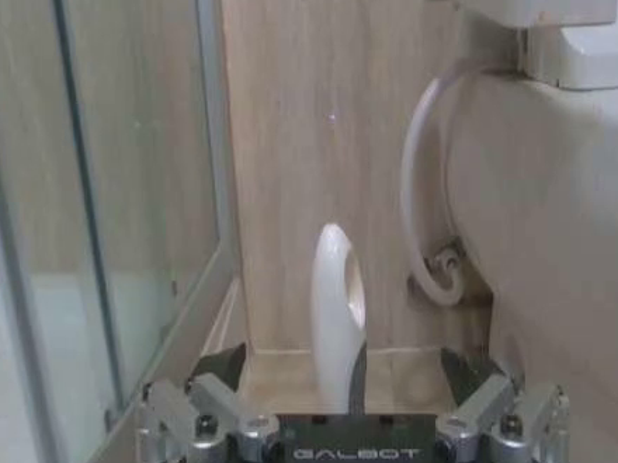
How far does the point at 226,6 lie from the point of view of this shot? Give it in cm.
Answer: About 67.0 centimeters.
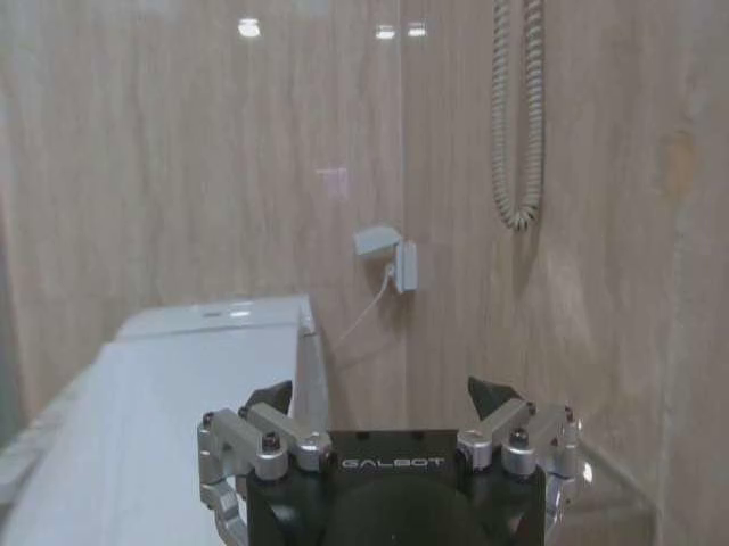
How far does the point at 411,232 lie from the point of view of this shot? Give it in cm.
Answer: About 99.2 centimeters.
